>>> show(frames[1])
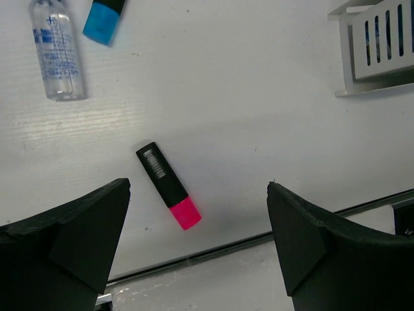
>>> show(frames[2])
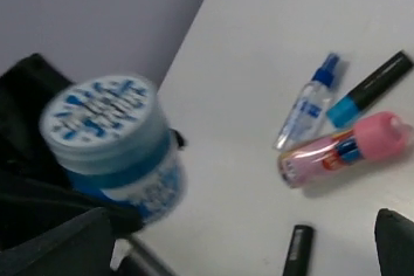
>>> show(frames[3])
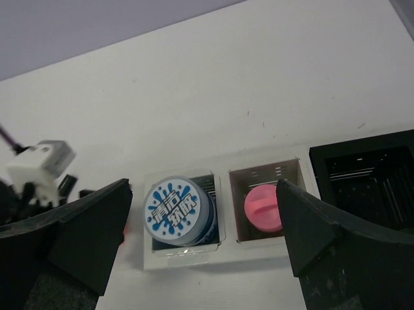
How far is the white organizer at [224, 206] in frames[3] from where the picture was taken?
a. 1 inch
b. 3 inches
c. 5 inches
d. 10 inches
d
